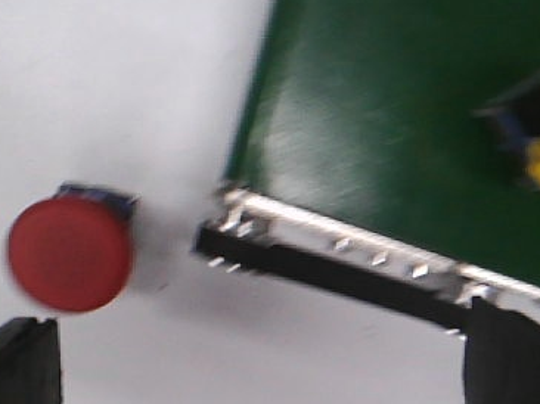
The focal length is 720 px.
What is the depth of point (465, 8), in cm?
23.7
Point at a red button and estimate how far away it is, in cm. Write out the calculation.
Location: (70, 245)
Endpoints: (8, 254), (132, 254)
Span in pixels = 132 - 8 = 124 px
Actual span ≈ 3.7 cm
Distance = focal length * actual span / span in pixels = 720 * 3.7 / 124 = 21.5 cm
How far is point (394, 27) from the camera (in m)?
0.235
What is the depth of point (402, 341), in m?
0.313
